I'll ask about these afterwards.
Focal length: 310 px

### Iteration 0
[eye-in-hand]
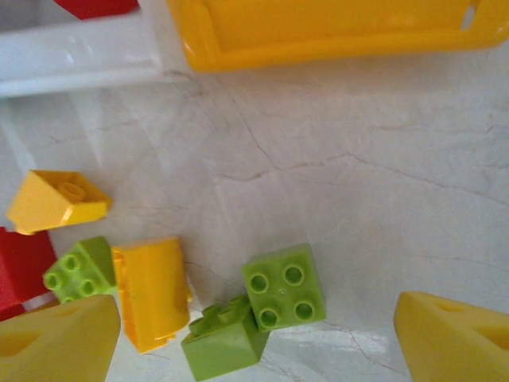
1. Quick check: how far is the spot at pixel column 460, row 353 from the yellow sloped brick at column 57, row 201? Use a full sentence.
The distance separating the spot at pixel column 460, row 353 and the yellow sloped brick at column 57, row 201 is roughly 16.7cm.
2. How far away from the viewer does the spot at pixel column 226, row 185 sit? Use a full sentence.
The distance from the camera to the spot at pixel column 226, row 185 is 16.5cm.
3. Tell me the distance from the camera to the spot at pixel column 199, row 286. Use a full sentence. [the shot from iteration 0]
Along the camera's viewing axis, the spot at pixel column 199, row 286 is 17.0cm out.
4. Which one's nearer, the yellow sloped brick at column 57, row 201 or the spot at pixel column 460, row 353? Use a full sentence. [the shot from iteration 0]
Looking at the yellow sloped brick at column 57, row 201 and the spot at pixel column 460, row 353, what sits nearer the lens is the spot at pixel column 460, row 353.

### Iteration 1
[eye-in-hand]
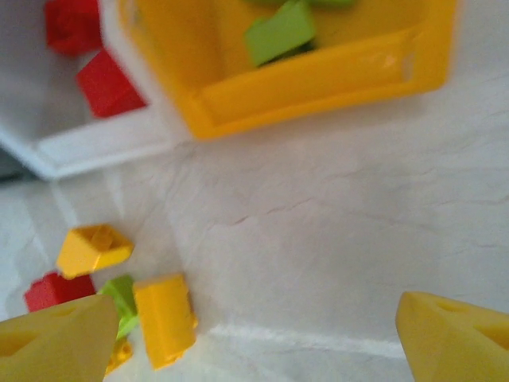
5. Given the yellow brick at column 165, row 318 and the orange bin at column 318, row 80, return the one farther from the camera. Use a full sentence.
Comparing the orange bin at column 318, row 80 and the yellow brick at column 165, row 318, the more distant object is the yellow brick.
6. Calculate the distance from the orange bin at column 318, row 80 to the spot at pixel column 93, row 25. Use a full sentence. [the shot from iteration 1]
The real-world distance between the orange bin at column 318, row 80 and the spot at pixel column 93, row 25 is approximately 17.5cm.
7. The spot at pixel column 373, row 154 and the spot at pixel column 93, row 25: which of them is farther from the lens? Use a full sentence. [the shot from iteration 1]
Between the spot at pixel column 373, row 154 and the spot at pixel column 93, row 25, the object deeper in the scene is the spot at pixel column 93, row 25.
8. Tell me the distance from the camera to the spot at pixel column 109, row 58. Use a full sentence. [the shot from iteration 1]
From the lens, the spot at pixel column 109, row 58 is about 18.7cm away.
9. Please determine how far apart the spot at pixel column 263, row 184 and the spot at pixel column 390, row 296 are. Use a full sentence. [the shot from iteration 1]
The distance separating the spot at pixel column 263, row 184 and the spot at pixel column 390, row 296 is roughly 9.2cm.
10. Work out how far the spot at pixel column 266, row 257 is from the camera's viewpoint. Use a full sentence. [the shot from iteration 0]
In camera coordinates, the spot at pixel column 266, row 257 has a depth of 14.8cm.
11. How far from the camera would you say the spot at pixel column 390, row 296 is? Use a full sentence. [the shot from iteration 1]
The depth of the spot at pixel column 390, row 296 is 16.4cm.
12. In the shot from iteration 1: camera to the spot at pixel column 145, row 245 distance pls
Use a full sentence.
Relative to the camera, the spot at pixel column 145, row 245 sits at a depth of 22.1cm.
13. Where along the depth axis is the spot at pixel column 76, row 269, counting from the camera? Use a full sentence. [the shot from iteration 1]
The spot at pixel column 76, row 269 appears at a camera distance of 20.4cm.
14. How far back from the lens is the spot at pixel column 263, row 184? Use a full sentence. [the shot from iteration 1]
From where the picture was taken, the spot at pixel column 263, row 184 is about 18.8cm away.
